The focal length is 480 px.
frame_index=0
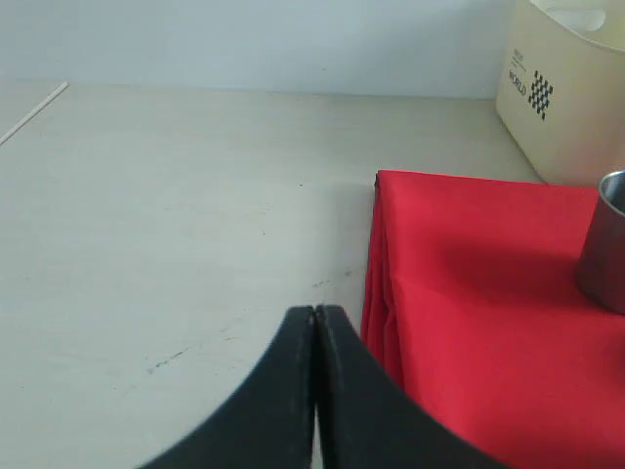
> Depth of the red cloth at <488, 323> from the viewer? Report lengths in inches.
12.7
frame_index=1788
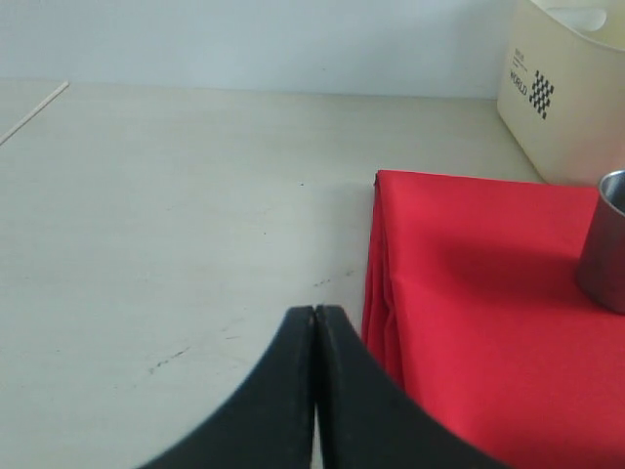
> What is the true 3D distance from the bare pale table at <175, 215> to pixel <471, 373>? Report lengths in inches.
10.7
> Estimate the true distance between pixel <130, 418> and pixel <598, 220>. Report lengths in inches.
12.4
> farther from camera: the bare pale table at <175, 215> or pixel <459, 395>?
bare pale table at <175, 215>
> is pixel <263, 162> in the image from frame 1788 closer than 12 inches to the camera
no
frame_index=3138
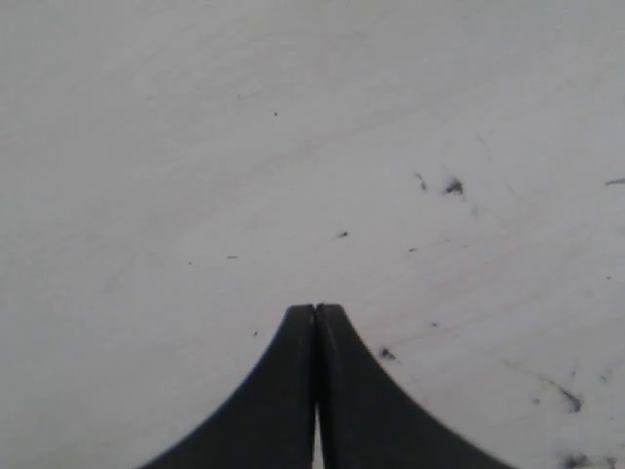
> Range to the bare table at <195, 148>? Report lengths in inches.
8.4
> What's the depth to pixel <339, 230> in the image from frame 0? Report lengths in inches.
16.5
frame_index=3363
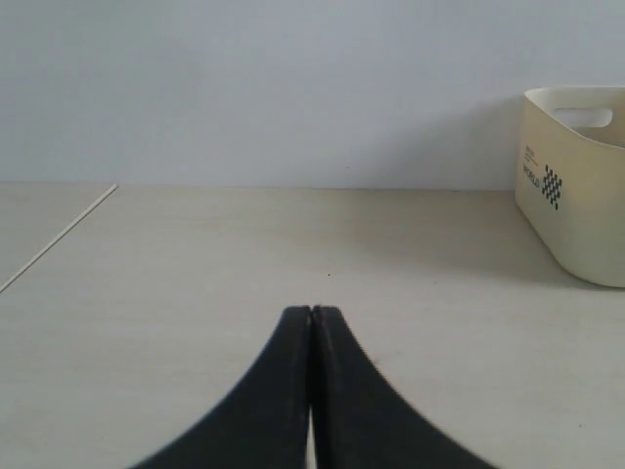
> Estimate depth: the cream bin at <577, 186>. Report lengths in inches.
17.7
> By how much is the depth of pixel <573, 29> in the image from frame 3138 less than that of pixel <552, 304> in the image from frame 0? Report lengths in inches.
4.6
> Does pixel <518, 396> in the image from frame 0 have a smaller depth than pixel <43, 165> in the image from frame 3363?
yes
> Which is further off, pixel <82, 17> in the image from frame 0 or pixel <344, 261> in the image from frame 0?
pixel <82, 17> in the image from frame 0
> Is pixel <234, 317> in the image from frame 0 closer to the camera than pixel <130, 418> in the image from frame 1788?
no
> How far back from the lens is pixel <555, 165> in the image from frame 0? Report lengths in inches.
18.7
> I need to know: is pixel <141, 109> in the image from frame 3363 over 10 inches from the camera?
yes
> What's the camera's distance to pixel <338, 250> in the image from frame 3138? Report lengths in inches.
7.8
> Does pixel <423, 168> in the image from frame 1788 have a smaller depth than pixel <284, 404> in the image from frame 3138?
no
